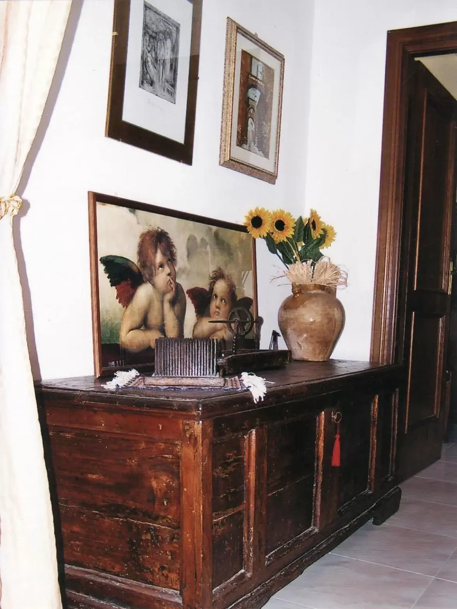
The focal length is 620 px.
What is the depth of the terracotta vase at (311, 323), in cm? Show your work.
Opposite edges: (312, 284), (312, 361)
Physical size ~ 33.6 cm
Size in the image = 361 - 284 = 77 px
Depth = focal length * physical size / size in the image = 620 * 33.6 / 77 = 270.5 cm
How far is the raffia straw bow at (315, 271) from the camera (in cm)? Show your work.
Opposite edges: (283, 272), (347, 276)
Physical size ~ 28.6 cm
Size in the image = sqrt((347 - 283)**2 + (276 - 272)**2) = 64 px
Depth = focal length * physical size / size in the image = 620 * 28.6 / 64 = 277.1 cm
